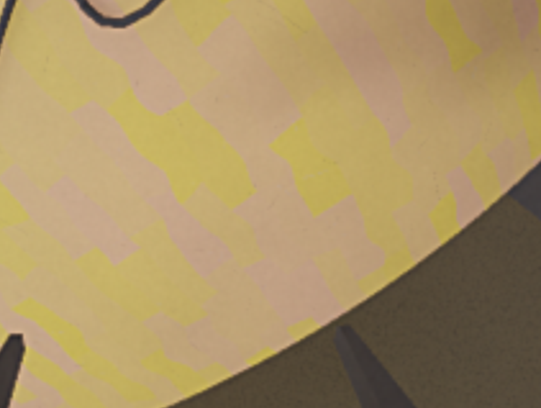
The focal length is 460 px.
Which is farther from the spot the photo was taken from, the spot at (429,352) or the spot at (539,101)? spot at (429,352)
Tell me how much more distant the spot at (267,250) is than the spot at (34,196). Report lengths in inches. Just the number. 1.8
i need the depth for the spot at (175,360)
Report lengths in inches. Just the number. 10.9
